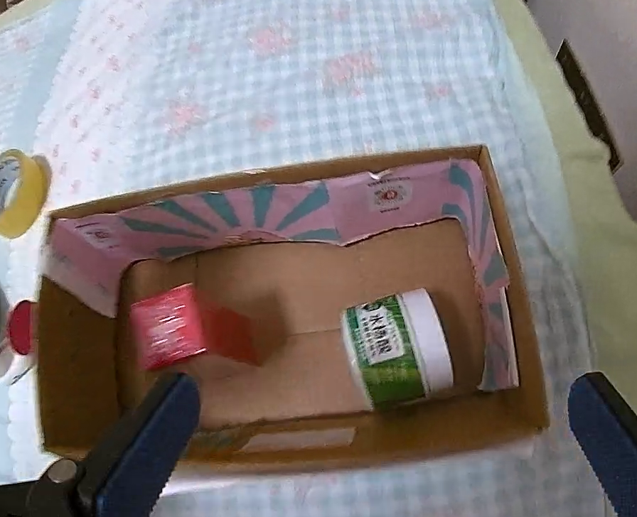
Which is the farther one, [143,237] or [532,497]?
[143,237]

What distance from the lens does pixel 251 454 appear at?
23.8cm

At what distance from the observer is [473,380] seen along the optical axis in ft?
0.995

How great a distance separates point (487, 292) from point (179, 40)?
0.459 m

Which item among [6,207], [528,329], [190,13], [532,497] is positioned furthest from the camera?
[190,13]

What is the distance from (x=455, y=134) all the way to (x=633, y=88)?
1.289ft

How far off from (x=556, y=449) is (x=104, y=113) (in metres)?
0.581

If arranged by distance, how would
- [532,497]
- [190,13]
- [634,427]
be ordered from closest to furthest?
[634,427]
[532,497]
[190,13]

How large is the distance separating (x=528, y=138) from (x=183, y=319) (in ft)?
1.083

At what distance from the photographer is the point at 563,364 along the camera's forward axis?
29.4 cm

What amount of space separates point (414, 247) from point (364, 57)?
0.217m

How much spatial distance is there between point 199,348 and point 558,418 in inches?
10.45

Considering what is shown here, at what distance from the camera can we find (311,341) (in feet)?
1.111

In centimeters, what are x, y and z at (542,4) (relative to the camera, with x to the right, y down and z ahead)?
(45.2, -53.8, 71.0)

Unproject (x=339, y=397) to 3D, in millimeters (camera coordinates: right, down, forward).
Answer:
(14, 106, 321)

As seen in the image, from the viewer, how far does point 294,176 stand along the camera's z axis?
27.9 centimetres

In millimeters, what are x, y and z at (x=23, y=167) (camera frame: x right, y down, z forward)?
(-352, -102, 421)

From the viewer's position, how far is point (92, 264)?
34.2cm

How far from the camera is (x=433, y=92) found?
393 mm

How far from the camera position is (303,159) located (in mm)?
393

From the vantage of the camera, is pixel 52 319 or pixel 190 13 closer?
pixel 52 319

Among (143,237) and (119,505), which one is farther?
(143,237)

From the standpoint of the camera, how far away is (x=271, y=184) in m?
0.284
